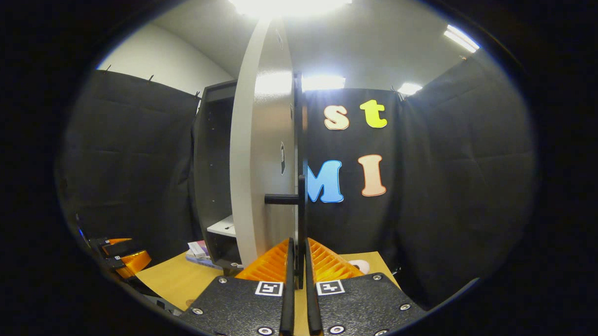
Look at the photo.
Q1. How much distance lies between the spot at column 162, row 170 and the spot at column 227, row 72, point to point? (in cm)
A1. About 268 centimetres apart.

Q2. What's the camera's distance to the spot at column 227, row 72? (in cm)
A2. Estimated at 242 centimetres.

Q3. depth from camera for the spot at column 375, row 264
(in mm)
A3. I'd estimate 667 millimetres.

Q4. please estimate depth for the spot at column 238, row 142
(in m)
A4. Around 0.10 metres.

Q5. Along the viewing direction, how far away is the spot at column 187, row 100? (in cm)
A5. I'd say 127 centimetres.

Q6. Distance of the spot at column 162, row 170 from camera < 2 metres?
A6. Yes.

